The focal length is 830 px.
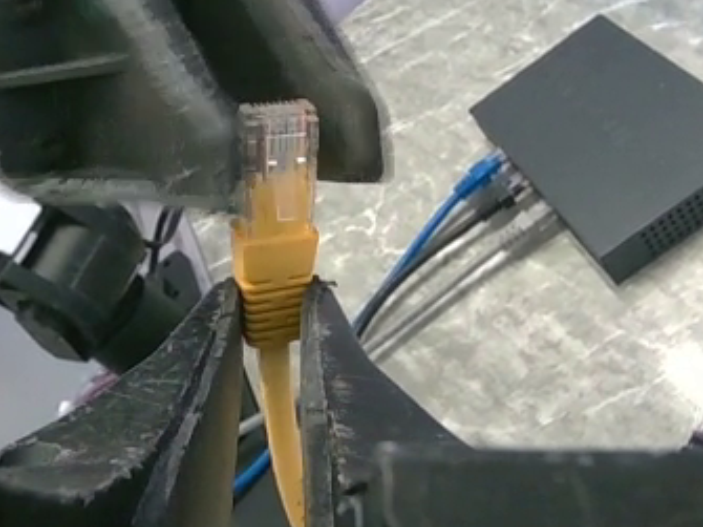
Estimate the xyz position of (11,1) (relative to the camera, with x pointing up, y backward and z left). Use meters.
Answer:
(0.053, -0.159, 0.069)

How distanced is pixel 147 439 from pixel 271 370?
70mm

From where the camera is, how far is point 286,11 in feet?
0.476

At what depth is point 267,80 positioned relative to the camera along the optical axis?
6.08 inches

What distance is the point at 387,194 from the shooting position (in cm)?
55.9

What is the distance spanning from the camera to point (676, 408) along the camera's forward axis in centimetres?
36.9

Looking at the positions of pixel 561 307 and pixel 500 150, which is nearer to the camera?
pixel 561 307

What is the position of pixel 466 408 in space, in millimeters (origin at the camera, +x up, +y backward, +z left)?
(-72, -426, -57)

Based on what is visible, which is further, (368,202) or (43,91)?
(368,202)

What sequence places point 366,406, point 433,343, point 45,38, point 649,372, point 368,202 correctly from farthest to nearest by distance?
point 368,202
point 433,343
point 649,372
point 45,38
point 366,406

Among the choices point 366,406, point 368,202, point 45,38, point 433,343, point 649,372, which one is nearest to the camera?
point 366,406

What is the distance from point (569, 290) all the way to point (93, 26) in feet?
1.104

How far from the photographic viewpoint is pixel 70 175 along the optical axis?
0.163 m

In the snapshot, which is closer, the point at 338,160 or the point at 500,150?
the point at 338,160

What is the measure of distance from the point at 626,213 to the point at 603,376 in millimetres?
80

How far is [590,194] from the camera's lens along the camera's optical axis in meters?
0.428

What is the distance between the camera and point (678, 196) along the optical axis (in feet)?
1.305

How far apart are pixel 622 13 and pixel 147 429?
20.56 inches

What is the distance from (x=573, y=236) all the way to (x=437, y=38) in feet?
0.810

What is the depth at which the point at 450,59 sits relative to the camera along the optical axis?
60.7cm

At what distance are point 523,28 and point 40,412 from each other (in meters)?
0.462

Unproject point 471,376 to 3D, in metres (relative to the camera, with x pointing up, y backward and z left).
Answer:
(-0.058, -0.436, -0.061)

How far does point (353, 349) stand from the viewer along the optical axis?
109 mm
